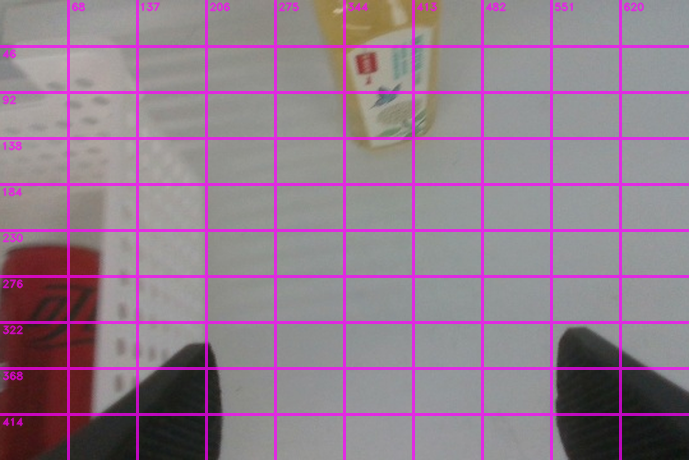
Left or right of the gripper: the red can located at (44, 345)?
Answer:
left
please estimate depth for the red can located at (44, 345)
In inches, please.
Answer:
11.6
